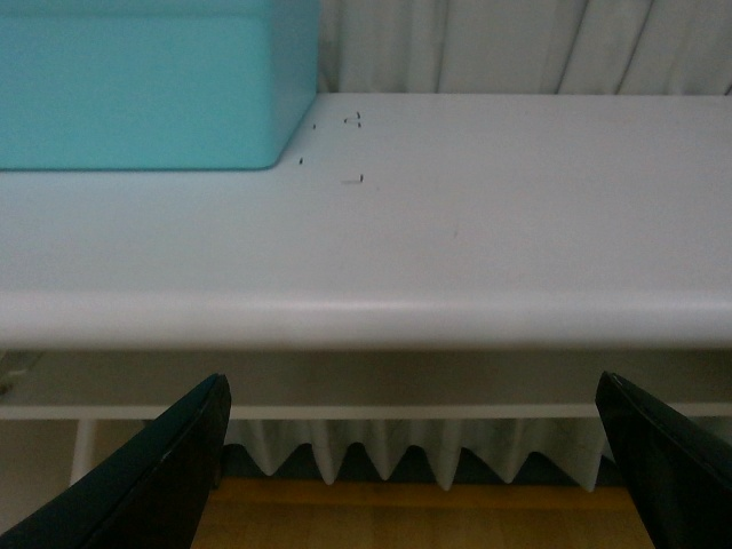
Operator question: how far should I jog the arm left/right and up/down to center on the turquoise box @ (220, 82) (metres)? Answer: 0.109 left, 0.031 up
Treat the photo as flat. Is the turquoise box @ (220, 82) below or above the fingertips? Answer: above
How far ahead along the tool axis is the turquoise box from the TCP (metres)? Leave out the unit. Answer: 0.261
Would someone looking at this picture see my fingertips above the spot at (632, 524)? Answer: yes
